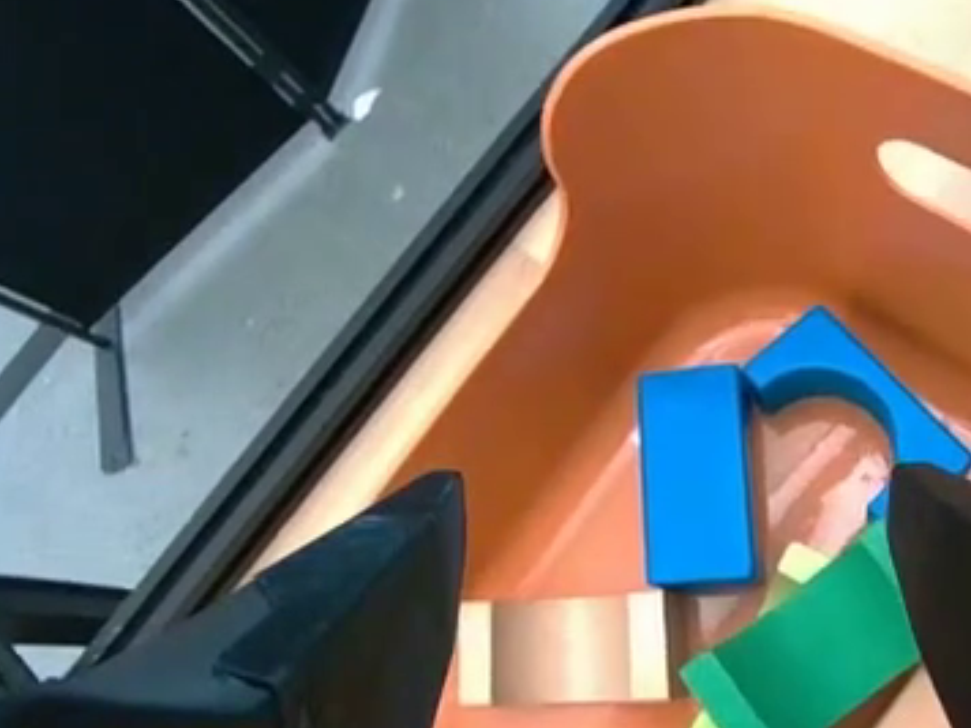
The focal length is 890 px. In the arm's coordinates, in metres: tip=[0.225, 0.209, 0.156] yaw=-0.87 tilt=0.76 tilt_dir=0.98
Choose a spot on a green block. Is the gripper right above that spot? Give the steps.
Green block: pixel (803, 655)
Where the gripper would land: (759, 615)
Error right in the picture ~ 0.009 m
Error up in the picture ~ -0.009 m
Picture right, in the arm's axes = (cos(yaw), sin(yaw)) = (cos(-0.87), sin(-0.87)) = (0.645, -0.764)
Picture up, in the arm's axes = (-sin(yaw), cos(yaw)) = (0.764, 0.645)
Move = error right * picture right + error up * picture up = 0.009 * (0.645, -0.764) + (-0.009) * (0.764, 0.645) = (-0.001, -0.013) m
Target = tip + move = (0.225, 0.209) + (-0.001, -0.013) = (0.224, 0.196) m
Length of the move = sqrt((-0.001)**2 + (-0.013)**2) = 0.013 m
Lined up (within 0.02 m)? 0.013 < 0.02, so yes
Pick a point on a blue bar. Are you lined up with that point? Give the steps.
Blue bar: pixel (694, 475)
Where the gripper would land: (759, 615)
Error right in the picture ~ -0.017 m
Error up in the picture ~ 0.039 m
Picture right, in the arm's axes = (cos(yaw), sin(yaw)) = (cos(-0.87), sin(-0.87)) = (0.645, -0.764)
Picture up, in the arm's axes = (-sin(yaw), cos(yaw)) = (0.764, 0.645)
Move = error right * picture right + error up * picture up = -0.017 * (0.645, -0.764) + 0.039 * (0.764, 0.645) = (0.019, 0.038) m
Target = tip + move = (0.225, 0.209) + (0.019, 0.038) = (0.244, 0.247) m
Length of the move = sqrt(0.019**2 + 0.038**2) = 0.042 m
Lined up (within 0.02 m)? 0.042 >= 0.02, so no
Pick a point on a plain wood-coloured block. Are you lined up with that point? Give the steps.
Plain wood-coloured block: pixel (560, 653)
Where the gripper would land: (759, 615)
Error right in the picture ~ -0.058 m
Error up in the picture ~ -0.006 m
Picture right, in the arm's axes = (cos(yaw), sin(yaw)) = (cos(-0.87), sin(-0.87)) = (0.645, -0.764)
Picture up, in the arm's axes = (-sin(yaw), cos(yaw)) = (0.764, 0.645)
Move = error right * picture right + error up * picture up = -0.058 * (0.645, -0.764) + (-0.006) * (0.764, 0.645) = (-0.042, 0.040) m
Target = tip + move = (0.225, 0.209) + (-0.042, 0.040) = (0.183, 0.249) m
Length of the move = sqrt((-0.042)**2 + 0.040**2) = 0.058 m
Lined up (within 0.02 m)? 0.058 >= 0.02, so no
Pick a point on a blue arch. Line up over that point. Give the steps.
Blue arch: pixel (852, 385)
Where the gripper would land: (759, 615)
Error right in the picture ~ 0.028 m
Error up in the picture ~ 0.063 m
Picture right, in the arm's axes = (cos(yaw), sin(yaw)) = (cos(-0.87), sin(-0.87)) = (0.645, -0.764)
Picture up, in the arm's axes = (-sin(yaw), cos(yaw)) = (0.764, 0.645)
Move = error right * picture right + error up * picture up = 0.028 * (0.645, -0.764) + 0.063 * (0.764, 0.645) = (0.066, 0.019) m
Target = tip + move = (0.225, 0.209) + (0.066, 0.019) = (0.291, 0.228) m
Length of the move = sqrt(0.066**2 + 0.019**2) = 0.069 m
Already lined up (within 0.02 m)? 0.069 >= 0.02, so no
